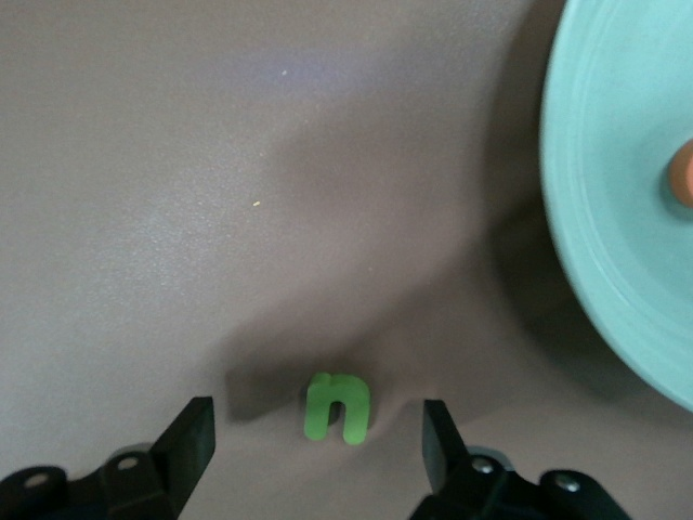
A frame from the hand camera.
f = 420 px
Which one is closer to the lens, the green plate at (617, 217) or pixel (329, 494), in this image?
the green plate at (617, 217)
